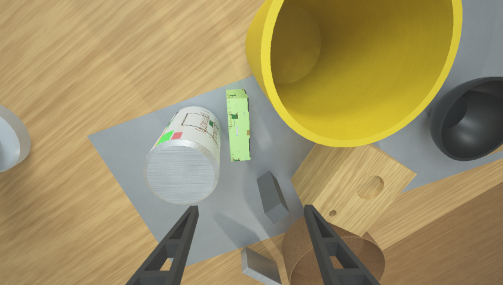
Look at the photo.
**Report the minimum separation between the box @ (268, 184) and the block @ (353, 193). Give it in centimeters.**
2.0

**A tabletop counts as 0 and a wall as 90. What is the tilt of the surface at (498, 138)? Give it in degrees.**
80

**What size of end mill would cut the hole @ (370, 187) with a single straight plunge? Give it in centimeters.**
3.4

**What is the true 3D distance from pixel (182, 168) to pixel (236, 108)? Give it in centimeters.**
9.1

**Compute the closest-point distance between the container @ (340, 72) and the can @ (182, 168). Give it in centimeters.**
6.8

